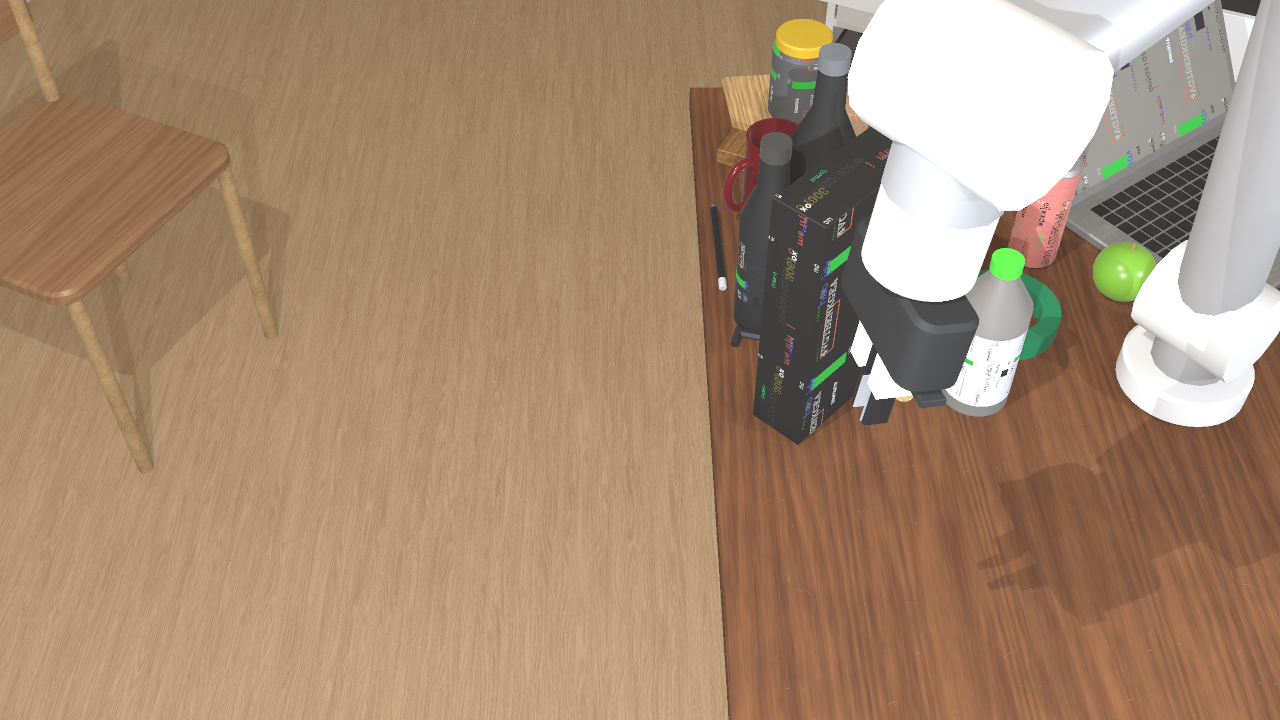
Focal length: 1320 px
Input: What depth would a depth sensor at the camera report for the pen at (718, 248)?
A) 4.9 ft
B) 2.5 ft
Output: A
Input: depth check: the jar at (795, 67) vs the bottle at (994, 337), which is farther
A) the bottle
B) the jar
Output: B
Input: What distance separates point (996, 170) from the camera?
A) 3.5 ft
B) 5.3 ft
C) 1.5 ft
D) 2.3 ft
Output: D
